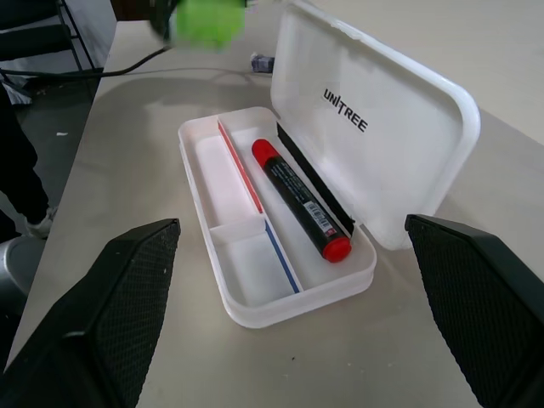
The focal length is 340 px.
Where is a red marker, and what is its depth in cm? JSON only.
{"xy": [324, 231], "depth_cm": 17.5}
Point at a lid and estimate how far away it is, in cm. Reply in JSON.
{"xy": [388, 132], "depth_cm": 15.7}
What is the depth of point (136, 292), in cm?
6.9
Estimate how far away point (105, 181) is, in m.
0.237
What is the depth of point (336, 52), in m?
0.185
